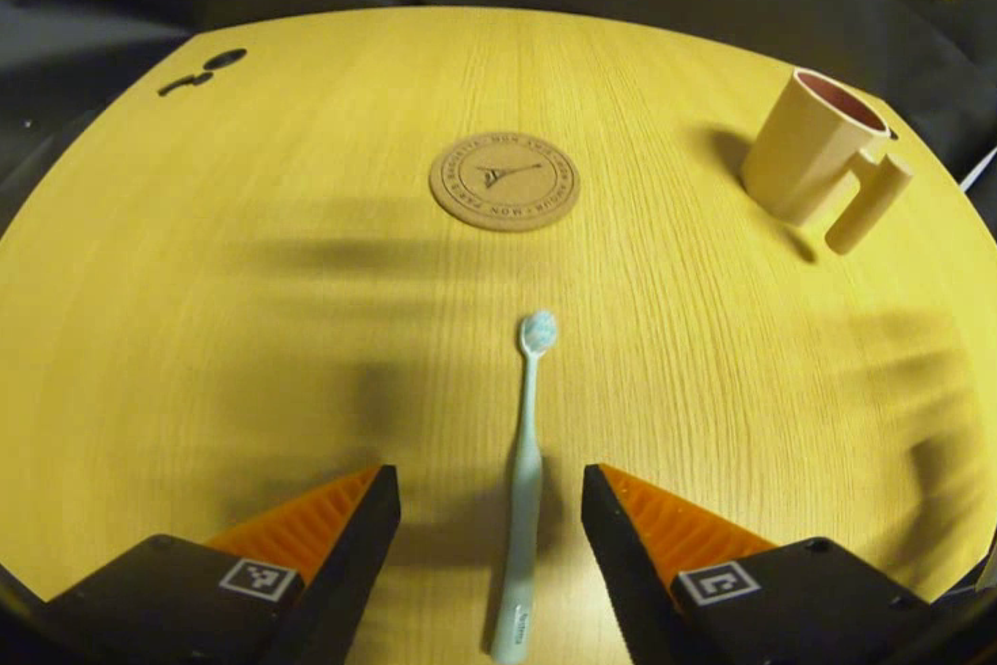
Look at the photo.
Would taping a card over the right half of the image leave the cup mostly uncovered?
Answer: No.
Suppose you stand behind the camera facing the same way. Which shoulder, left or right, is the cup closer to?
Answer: Right.
